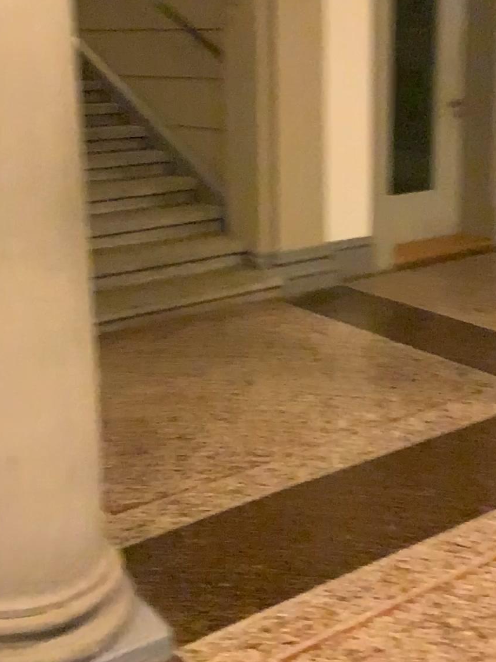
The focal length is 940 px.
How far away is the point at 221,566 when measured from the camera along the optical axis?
2.77m

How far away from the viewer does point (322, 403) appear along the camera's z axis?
3966mm

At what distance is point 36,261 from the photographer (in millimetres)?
2062

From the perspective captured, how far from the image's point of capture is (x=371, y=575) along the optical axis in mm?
2705

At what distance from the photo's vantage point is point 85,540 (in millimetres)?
2316

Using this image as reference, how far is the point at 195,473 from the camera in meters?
3.35

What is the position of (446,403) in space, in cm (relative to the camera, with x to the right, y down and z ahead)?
(82, 30, 392)

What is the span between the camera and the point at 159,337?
4.83 metres

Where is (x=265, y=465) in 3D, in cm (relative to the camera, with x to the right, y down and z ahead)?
(6, 48, 342)

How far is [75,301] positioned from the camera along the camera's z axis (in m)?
2.17

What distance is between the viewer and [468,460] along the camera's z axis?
3399 mm

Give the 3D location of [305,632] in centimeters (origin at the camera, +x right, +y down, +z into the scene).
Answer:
(14, 76, 246)
